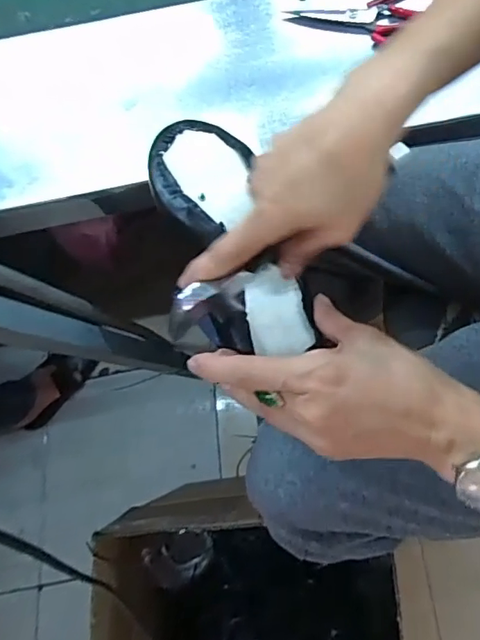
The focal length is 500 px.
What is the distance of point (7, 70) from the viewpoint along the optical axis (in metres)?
0.592

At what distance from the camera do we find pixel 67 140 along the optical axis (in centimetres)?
55.2

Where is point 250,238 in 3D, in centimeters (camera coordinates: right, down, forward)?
(0.9, -5.1, 28.6)

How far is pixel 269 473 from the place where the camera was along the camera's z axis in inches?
17.98

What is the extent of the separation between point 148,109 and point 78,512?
3.424 feet

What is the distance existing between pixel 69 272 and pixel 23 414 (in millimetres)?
427

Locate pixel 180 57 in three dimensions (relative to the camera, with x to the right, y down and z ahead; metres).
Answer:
(-0.067, -0.304, 0.530)

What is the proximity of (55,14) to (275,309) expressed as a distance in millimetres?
554

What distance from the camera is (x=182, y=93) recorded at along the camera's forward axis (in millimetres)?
525

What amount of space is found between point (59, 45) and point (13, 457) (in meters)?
1.126

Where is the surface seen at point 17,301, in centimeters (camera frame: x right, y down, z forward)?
(-19.5, -3.3, 51.8)

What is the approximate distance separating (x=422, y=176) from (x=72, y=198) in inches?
14.55

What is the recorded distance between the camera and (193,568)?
1082 mm

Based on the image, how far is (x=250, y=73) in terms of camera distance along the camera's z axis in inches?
20.39

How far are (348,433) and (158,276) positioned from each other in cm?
87.6

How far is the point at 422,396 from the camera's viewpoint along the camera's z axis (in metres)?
0.277

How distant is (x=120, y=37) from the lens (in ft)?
1.824

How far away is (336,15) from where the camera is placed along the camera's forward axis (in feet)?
1.618
